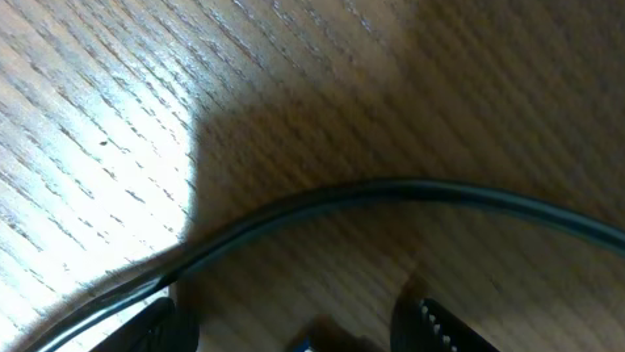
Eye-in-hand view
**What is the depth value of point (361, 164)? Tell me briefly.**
8.6 cm or so.

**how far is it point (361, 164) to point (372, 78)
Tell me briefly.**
About 1.7 cm.

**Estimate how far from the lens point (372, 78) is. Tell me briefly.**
Maybe 8.0 cm.

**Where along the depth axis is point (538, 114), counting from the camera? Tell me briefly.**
8.3 cm.

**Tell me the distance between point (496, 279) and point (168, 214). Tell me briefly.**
About 7.2 cm apart.

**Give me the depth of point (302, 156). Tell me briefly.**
Approximately 8.5 cm.

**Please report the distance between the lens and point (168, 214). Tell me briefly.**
About 8.9 cm from the camera.

